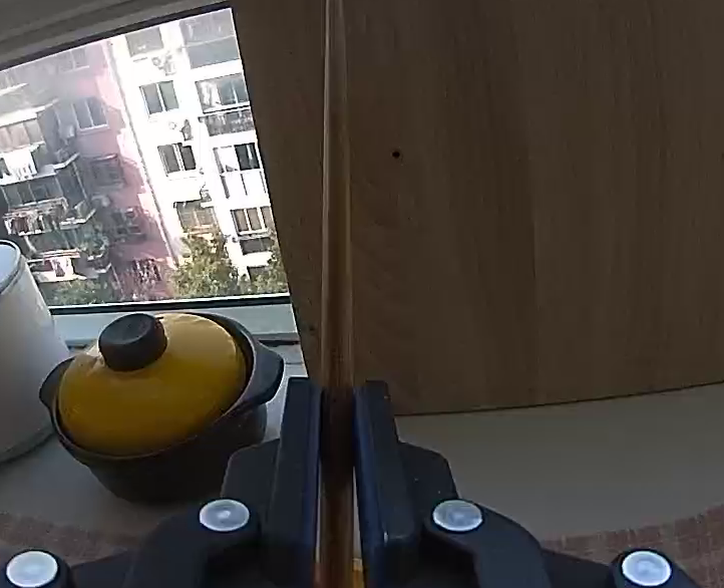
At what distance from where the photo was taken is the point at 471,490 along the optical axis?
0.410 metres

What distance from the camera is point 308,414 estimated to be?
108 mm

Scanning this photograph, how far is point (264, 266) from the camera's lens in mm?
598

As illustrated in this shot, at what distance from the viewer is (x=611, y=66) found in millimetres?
342

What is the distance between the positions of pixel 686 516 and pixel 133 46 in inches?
22.33

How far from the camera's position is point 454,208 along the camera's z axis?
39.9cm

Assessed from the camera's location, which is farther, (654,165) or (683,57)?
(654,165)

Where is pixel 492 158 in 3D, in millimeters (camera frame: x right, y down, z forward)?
(84, -85, 380)

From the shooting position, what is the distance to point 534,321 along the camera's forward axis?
0.431 metres

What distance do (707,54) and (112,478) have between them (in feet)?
1.629

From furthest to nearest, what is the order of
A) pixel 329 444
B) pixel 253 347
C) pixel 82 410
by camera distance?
pixel 253 347, pixel 82 410, pixel 329 444

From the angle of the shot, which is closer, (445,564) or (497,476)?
(445,564)

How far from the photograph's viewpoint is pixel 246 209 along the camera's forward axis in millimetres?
565

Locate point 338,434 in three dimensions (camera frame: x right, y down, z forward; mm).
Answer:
(-4, 27, 116)

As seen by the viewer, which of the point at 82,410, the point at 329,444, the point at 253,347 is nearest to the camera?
the point at 329,444

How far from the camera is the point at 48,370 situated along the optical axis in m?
0.502

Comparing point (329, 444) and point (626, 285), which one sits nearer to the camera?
point (329, 444)

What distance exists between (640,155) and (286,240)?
0.248 m

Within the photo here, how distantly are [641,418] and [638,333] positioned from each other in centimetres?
6.6

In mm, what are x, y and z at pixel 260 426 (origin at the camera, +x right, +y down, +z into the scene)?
(-76, 102, 460)

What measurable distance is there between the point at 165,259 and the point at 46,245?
0.480 feet

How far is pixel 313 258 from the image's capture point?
1.412 ft
